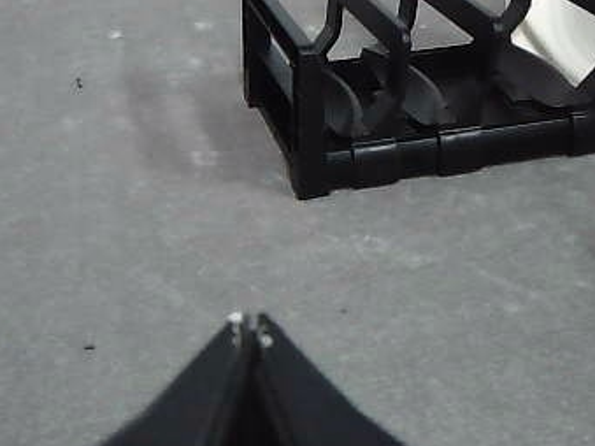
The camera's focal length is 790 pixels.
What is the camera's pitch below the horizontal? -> 35°.
